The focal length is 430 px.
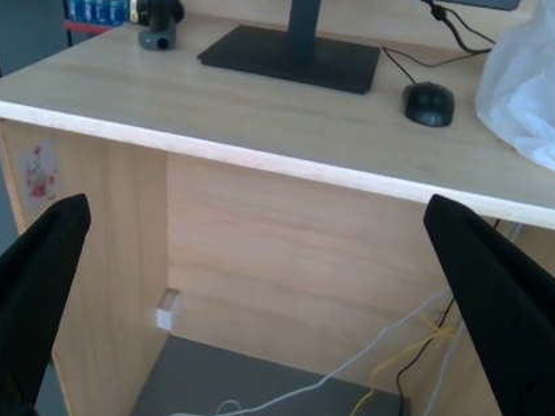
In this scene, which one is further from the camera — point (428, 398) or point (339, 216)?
point (428, 398)

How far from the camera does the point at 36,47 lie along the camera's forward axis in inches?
99.57

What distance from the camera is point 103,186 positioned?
0.71m

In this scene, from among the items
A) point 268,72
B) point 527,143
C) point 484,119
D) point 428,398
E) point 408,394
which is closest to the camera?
point 527,143

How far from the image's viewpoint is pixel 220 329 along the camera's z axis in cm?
128.3

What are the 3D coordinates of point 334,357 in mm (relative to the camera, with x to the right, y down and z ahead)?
(161, 428, 1257)

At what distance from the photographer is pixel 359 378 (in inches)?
49.80

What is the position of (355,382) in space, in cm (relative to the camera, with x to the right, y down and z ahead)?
(22.5, 50.6, 127.7)

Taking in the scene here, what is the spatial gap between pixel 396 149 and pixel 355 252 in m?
0.63

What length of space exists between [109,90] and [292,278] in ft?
2.48

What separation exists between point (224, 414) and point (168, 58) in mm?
970

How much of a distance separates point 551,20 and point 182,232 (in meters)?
0.82

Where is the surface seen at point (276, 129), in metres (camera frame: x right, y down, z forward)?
(-0.002, -0.079, 0.448)

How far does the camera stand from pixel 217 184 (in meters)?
1.00

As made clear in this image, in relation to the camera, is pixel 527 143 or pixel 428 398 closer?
pixel 527 143

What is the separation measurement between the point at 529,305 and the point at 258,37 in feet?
2.11

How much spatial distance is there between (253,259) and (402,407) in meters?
0.60

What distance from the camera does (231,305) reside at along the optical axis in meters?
1.21

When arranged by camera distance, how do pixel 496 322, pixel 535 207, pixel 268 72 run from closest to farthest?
1. pixel 496 322
2. pixel 535 207
3. pixel 268 72

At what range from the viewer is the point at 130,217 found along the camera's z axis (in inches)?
33.39

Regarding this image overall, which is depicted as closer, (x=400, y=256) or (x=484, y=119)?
(x=484, y=119)

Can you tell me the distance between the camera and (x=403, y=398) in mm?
1252

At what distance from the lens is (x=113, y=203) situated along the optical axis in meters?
0.76
